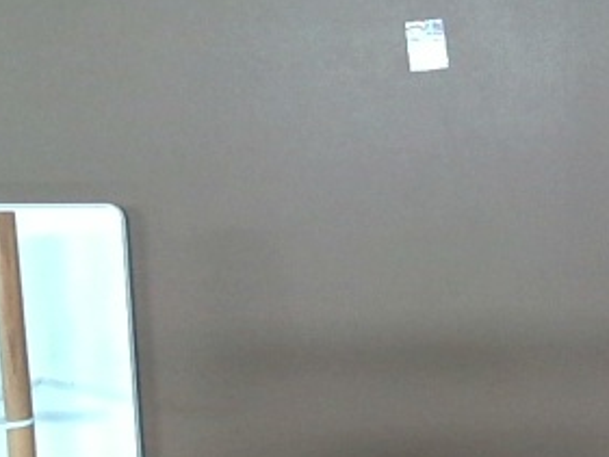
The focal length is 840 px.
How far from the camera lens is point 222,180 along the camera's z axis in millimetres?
575

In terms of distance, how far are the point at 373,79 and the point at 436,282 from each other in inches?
5.45

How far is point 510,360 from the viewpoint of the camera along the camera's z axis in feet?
1.799

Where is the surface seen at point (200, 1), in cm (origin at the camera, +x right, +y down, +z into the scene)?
(-6.4, -14.4, 56.9)

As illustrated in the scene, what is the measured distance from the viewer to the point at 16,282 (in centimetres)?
49.5

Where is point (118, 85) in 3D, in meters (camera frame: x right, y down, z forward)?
(-0.118, -0.091, 0.583)

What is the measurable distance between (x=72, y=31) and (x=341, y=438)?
1.051ft

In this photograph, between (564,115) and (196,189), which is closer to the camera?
(564,115)

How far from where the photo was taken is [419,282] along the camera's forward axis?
55.6 cm

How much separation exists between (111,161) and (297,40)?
0.147m

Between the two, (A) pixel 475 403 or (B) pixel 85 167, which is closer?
(A) pixel 475 403

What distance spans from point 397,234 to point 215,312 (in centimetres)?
13.4

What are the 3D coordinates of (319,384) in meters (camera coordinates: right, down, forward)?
(0.011, 0.107, 0.573)

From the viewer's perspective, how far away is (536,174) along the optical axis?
21.14 inches

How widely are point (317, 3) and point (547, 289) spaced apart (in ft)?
0.778

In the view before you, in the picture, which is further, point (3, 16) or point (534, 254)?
point (3, 16)

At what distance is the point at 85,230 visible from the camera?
0.587m

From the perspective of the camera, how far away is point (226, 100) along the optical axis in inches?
22.47

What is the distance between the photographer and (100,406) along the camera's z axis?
0.595 meters

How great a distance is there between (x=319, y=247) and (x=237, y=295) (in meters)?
0.065

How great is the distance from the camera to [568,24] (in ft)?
1.729
